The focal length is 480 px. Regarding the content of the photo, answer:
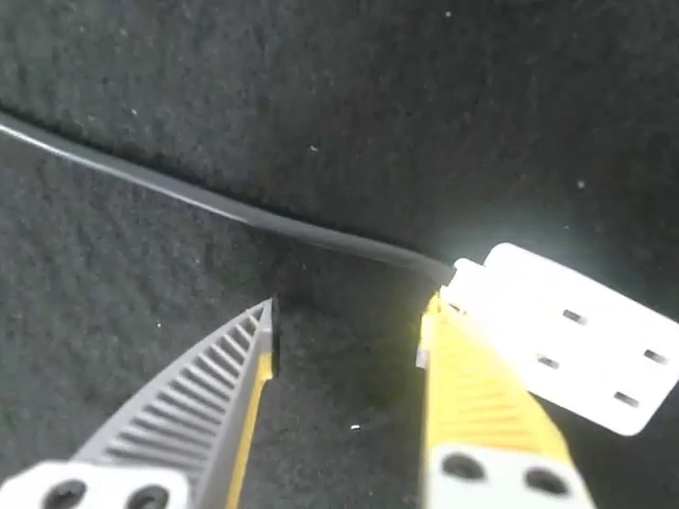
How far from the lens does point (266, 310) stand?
11.8 cm

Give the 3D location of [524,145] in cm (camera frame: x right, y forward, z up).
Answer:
(5.1, 12.6, 2.6)

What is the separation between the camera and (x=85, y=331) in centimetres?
13.7

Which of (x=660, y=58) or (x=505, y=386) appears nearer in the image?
(x=505, y=386)

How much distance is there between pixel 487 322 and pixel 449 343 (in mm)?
32

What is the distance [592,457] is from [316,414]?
0.084 metres

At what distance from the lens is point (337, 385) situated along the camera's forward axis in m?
0.140

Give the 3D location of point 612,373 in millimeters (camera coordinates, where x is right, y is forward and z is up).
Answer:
(81, 138, -36)

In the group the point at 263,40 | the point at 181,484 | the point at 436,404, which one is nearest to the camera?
the point at 181,484

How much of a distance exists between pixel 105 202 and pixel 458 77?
3.83 inches

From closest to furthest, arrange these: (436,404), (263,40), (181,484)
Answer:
(181,484), (436,404), (263,40)

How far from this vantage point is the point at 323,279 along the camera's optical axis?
0.133 meters

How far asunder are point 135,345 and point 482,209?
0.103 metres

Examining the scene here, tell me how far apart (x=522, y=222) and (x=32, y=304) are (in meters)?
0.137

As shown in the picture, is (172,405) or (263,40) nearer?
(172,405)

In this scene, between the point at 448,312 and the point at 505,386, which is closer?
the point at 505,386

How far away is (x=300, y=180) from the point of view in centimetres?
12.7

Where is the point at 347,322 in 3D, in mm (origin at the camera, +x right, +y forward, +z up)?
(6, 136, -21)

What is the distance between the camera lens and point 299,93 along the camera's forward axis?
0.123 metres

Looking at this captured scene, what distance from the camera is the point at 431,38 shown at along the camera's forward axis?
0.120m

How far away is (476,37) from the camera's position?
0.120 metres

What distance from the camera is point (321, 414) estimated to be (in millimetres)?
142

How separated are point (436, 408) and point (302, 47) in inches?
3.51
